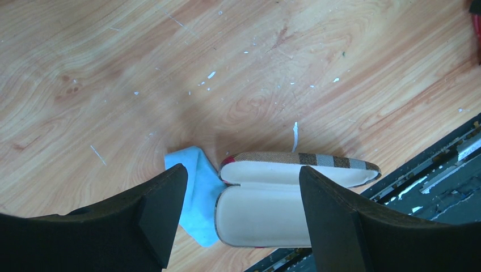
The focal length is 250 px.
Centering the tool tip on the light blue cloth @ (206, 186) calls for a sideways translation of 1.6 inches left.
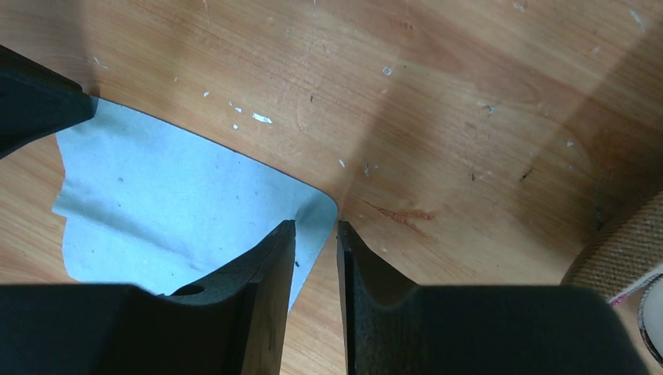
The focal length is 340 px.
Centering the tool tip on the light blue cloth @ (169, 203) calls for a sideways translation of 2.9 inches left.
